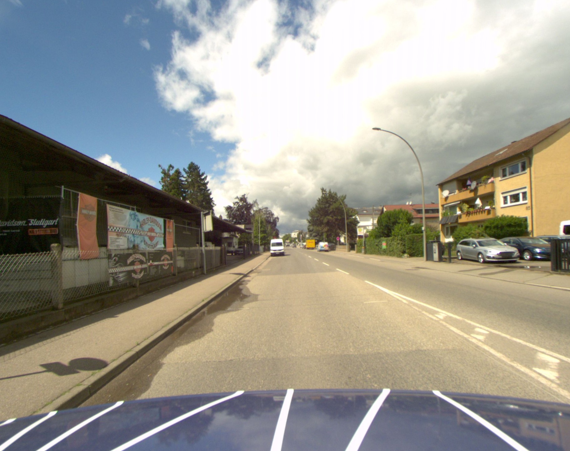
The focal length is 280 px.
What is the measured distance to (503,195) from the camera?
94.0 feet

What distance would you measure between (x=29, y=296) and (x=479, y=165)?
3973 centimetres

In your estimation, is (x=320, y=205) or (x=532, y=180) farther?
(x=320, y=205)

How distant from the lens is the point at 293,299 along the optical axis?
28.2ft

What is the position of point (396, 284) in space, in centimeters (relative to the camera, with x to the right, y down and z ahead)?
(428, 226, 1063)

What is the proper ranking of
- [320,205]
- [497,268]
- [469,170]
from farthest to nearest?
[320,205] > [469,170] > [497,268]

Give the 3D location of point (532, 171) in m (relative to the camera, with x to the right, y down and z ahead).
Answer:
(22.03, -4.70, 25.21)

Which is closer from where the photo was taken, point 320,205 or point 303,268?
point 303,268

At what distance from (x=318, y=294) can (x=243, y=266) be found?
1406 cm

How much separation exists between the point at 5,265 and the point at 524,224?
3307 centimetres

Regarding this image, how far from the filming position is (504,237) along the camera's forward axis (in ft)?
82.4

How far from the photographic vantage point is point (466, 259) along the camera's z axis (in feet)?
66.4

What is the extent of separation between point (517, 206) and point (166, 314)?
32.3 m

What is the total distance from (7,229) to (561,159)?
120 feet

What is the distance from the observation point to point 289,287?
36.6ft

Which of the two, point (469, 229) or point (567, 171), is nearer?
point (567, 171)

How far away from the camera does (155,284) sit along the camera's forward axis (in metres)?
9.92

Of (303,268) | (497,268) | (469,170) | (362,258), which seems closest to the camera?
(497,268)

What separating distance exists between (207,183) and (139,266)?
66.0m

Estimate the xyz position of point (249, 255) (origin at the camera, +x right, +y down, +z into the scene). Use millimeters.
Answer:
(-4382, 3739, 34847)

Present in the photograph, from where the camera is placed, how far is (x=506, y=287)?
9.36 metres

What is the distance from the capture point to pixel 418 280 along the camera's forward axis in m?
11.6

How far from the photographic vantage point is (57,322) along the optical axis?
17.7 feet
